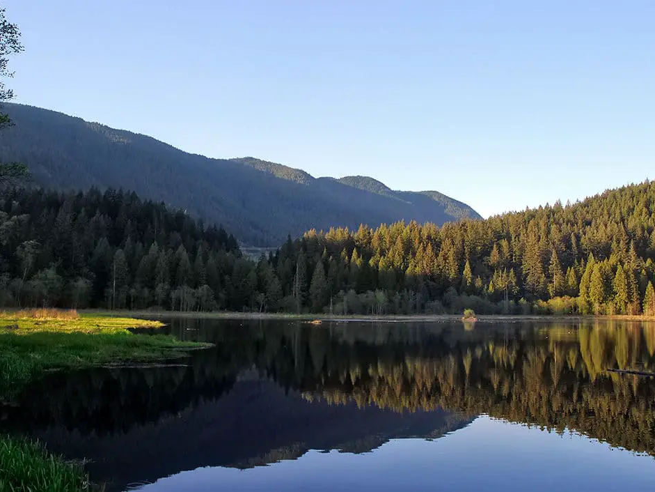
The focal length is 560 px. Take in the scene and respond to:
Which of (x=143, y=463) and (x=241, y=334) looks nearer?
(x=143, y=463)

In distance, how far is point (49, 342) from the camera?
38.5 metres

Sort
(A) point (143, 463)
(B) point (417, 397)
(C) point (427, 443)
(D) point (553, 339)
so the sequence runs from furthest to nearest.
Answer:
(D) point (553, 339)
(B) point (417, 397)
(C) point (427, 443)
(A) point (143, 463)

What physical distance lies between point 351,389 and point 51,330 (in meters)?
26.5

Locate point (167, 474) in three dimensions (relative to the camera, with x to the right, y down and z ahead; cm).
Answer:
(-514, 732, 1804)

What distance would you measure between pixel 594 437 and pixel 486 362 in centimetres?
2524

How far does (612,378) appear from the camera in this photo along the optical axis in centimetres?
3866

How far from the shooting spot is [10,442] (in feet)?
48.0

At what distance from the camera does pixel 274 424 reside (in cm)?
2643

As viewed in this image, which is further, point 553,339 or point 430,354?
point 553,339

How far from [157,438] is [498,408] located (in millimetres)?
17589

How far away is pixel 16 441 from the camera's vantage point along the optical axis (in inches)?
666

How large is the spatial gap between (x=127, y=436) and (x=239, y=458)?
502cm

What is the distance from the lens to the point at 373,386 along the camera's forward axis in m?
36.2

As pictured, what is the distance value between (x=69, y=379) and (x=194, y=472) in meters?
17.0

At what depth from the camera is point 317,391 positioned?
3465 cm

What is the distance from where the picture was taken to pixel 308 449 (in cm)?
2192

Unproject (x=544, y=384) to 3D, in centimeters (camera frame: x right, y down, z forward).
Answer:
(1420, 903, 3693)

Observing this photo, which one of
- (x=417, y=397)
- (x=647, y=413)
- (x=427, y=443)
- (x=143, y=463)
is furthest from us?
(x=417, y=397)

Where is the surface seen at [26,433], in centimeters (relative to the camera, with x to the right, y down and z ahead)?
(-1107, 688, 2063)

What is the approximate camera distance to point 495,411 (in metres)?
29.3

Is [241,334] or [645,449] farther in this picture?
[241,334]

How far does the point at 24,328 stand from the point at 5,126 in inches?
953
